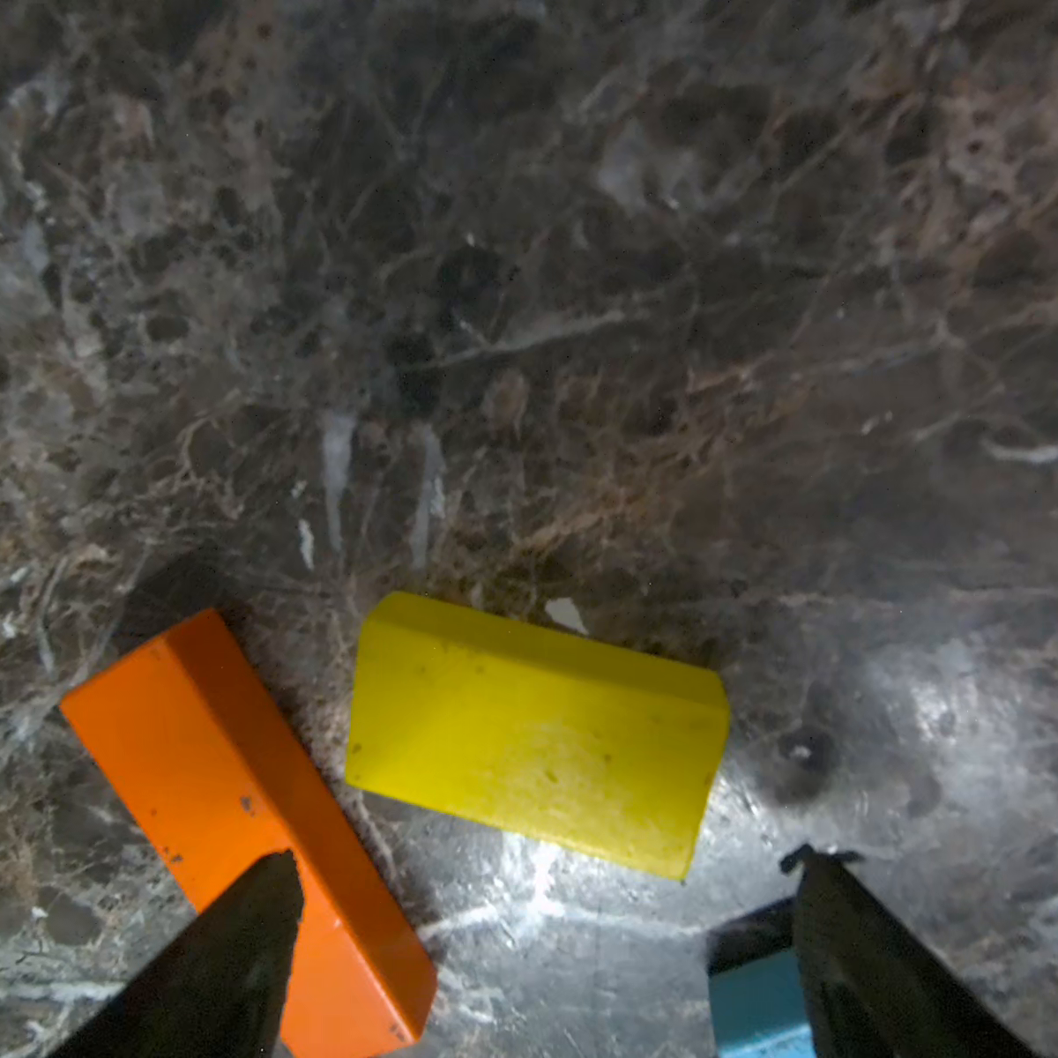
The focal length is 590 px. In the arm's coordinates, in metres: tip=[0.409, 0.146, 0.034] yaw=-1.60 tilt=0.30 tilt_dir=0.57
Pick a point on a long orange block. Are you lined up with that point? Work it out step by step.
Long orange block: at (187, 736)
Spot straight below the gripper: (549, 855)
Error right in the picture ≈ -0.066 m
Error up in the picture ≈ 0.015 m
Picture right, in the arm's axes = (cos(yaw), sin(yaw)) = (cos(-1.60), sin(-1.60)) = (-0.029, -1.000)
Picture up, in the arm's axes = (-sin(yaw), cos(yaw)) = (1.000, -0.029)
Move = error right × picture right + error up × picture up = -0.066 × (-0.029, -1.000) + 0.015 × (1.000, -0.029) = (0.017, 0.066) m
Target = tip + move = (0.409, 0.146) + (0.017, 0.066) = (0.426, 0.212) m
Length of the move = √(0.017² + 0.066²) = 0.068 m
Lined up (within 0.02 m)? 0.068 ≥ 0.02, so no
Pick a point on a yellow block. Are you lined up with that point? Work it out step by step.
Yellow block: at (527, 729)
Spot straight below the gripper: (549, 855)
Error right in the picture ≈ -0.005 m
Error up in the picture ≈ 0.022 m
Picture right, in the arm's axes = (cos(yaw), sin(yaw)) = (cos(-1.60), sin(-1.60)) = (-0.029, -1.000)
Picture up, in the arm's axes = (-sin(yaw), cos(yaw)) = (1.000, -0.029)
Move = error right × picture right + error up × picture up = -0.005 × (-0.029, -1.000) + 0.022 × (1.000, -0.029) = (0.022, 0.004) m
Target = tip + move = (0.409, 0.146) + (0.022, 0.004) = (0.431, 0.150) m
Length of the move = √(0.022² + 0.004²) = 0.022 m
Lined up (within 0.02 m)? 0.022 ≥ 0.02, so no
